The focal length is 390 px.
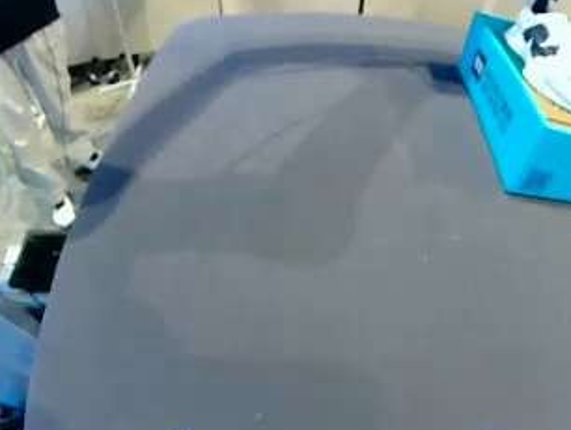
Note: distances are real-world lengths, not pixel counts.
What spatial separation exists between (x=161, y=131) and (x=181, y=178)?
0.429 feet

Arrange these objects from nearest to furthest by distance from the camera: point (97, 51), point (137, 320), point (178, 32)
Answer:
point (137, 320)
point (178, 32)
point (97, 51)

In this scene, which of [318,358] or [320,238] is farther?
[320,238]

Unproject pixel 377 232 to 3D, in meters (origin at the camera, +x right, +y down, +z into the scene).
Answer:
(0.116, 0.021, 0.489)

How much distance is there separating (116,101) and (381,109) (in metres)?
1.87

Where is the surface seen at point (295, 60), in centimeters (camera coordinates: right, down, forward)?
(1.2, -31.3, 75.4)

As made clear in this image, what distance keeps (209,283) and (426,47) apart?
69.4cm

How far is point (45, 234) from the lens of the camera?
1035 mm

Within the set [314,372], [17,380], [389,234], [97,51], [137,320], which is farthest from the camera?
[97,51]

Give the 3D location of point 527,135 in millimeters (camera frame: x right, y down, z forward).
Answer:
(321, -126, 461)

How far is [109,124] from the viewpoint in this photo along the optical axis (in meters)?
1.93

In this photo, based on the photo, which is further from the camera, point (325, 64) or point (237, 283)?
point (325, 64)

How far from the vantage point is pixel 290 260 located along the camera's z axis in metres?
0.47

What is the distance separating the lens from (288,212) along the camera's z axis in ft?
1.69

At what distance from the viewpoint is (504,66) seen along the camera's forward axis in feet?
1.72

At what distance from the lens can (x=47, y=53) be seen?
1195 mm

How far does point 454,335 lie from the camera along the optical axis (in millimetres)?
400

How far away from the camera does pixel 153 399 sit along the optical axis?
37.7cm

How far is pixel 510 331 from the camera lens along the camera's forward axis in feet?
1.30

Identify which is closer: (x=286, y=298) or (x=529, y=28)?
(x=286, y=298)

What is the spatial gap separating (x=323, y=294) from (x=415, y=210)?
0.581 feet

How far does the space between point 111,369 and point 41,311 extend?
2.512 ft

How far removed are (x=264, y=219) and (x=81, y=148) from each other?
1.41m
